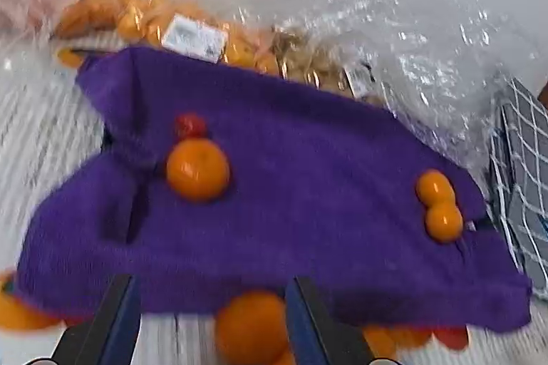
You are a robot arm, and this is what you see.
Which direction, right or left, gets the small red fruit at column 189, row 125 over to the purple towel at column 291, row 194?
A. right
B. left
A. right

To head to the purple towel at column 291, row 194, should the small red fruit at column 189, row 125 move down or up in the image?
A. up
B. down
B. down

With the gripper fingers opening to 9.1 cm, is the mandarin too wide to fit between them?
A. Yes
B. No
B. No

